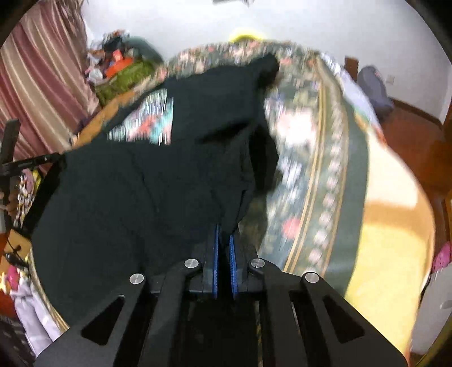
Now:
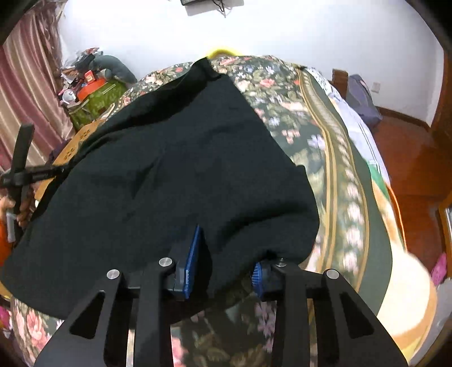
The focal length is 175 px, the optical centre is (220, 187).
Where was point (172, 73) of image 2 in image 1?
[205, 53]
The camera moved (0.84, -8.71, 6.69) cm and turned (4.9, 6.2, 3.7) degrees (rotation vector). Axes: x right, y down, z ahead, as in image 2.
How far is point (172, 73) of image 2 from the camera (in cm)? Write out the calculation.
Match in image 1: (205, 53)
Lens distortion: too large to triangulate
Estimated depth ≈ 54.1 cm
